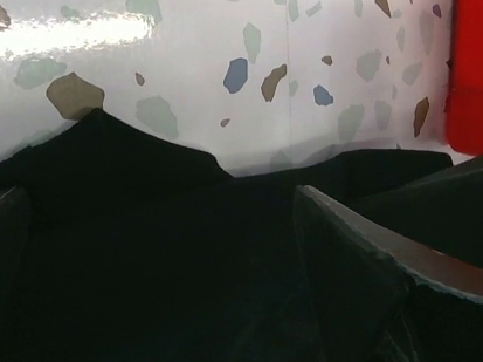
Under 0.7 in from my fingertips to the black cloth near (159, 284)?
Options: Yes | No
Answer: No
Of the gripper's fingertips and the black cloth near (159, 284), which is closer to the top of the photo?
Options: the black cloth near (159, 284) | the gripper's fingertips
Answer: the gripper's fingertips
